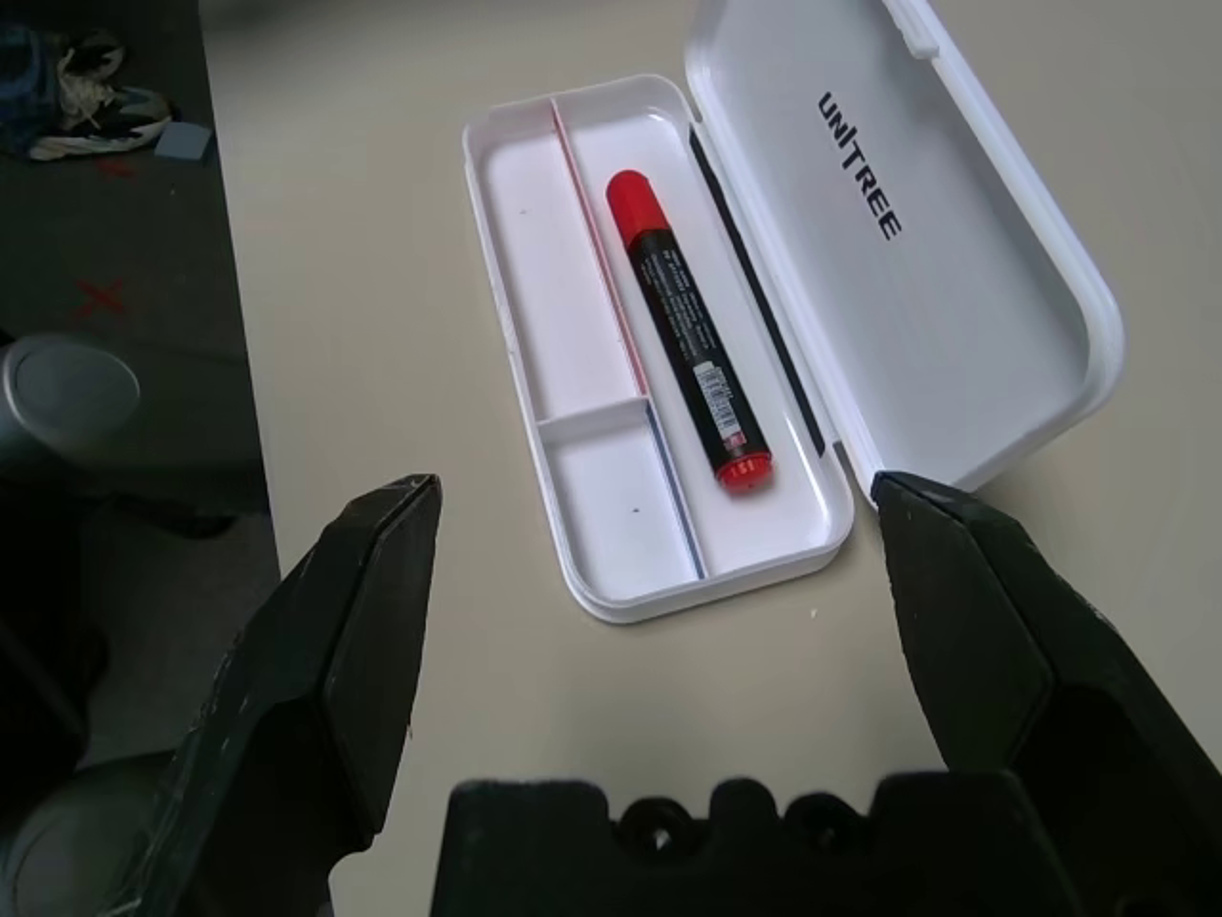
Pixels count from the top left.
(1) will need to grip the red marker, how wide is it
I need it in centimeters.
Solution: Approximately 1.7 centimeters.
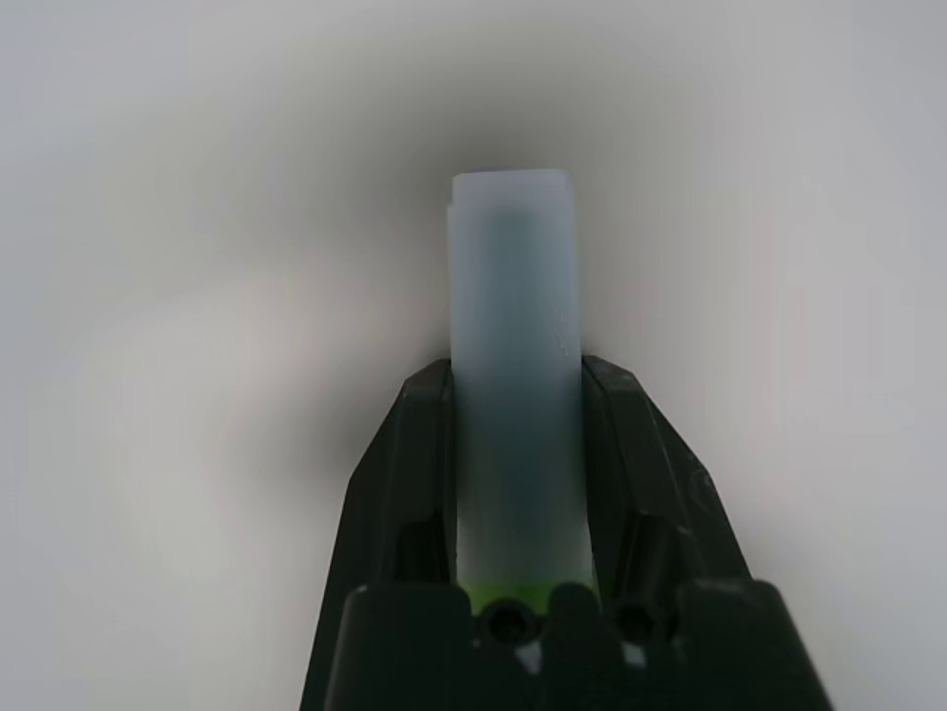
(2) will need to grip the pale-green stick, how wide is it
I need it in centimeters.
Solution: Approximately 2.4 centimeters.
